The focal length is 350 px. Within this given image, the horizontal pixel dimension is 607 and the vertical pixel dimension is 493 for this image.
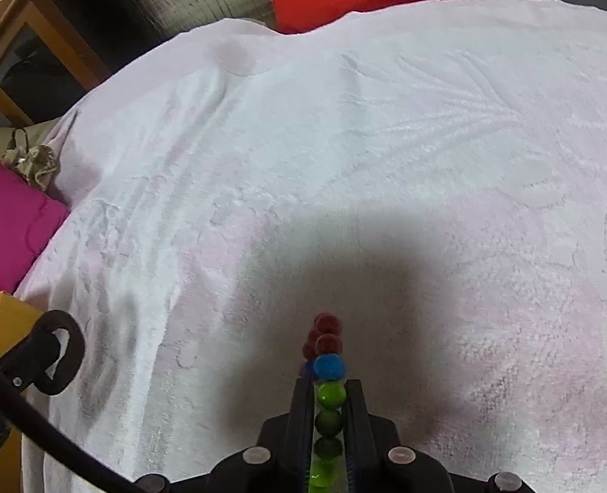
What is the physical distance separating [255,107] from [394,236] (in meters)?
0.232

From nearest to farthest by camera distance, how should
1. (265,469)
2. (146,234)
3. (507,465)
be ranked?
(265,469)
(507,465)
(146,234)

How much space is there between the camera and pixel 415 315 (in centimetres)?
14.1

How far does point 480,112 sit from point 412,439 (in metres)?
0.200

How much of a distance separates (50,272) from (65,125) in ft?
1.122

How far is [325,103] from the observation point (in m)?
0.275

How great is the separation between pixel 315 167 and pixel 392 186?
58 mm

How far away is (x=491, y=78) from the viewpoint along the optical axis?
0.216m

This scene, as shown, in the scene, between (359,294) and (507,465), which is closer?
(507,465)

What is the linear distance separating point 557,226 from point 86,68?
3.135 ft

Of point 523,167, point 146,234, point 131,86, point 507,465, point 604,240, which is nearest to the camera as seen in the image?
point 507,465

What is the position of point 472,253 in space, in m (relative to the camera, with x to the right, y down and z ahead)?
(0.077, 0.001, 0.144)

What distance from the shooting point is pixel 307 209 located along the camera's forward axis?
0.659ft

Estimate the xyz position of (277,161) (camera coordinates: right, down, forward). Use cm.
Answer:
(-1.9, -6.2, 24.7)

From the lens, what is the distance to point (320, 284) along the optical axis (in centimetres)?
16.9

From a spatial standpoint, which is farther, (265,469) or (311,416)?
(311,416)

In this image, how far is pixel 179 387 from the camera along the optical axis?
6.83 inches

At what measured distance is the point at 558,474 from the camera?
8.0 centimetres

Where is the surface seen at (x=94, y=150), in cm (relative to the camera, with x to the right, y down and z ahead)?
(-35.0, -17.5, 49.3)

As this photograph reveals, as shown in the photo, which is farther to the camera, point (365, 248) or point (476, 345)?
point (365, 248)

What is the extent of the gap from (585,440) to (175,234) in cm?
27.6

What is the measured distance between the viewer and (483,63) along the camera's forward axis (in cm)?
23.4

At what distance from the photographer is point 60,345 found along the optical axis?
16.1 centimetres
